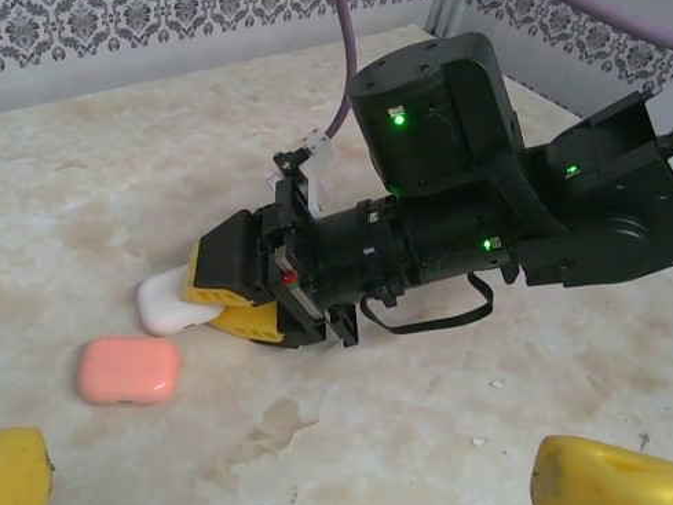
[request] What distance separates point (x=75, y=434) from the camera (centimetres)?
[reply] 30.3 centimetres
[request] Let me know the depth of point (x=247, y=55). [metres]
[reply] 0.695 metres
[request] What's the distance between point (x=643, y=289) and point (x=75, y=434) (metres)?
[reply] 0.472 metres
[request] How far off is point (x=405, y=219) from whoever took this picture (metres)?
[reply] 0.297 metres
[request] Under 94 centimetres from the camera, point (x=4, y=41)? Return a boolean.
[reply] true
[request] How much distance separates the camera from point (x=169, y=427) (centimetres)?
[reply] 31.8 centimetres
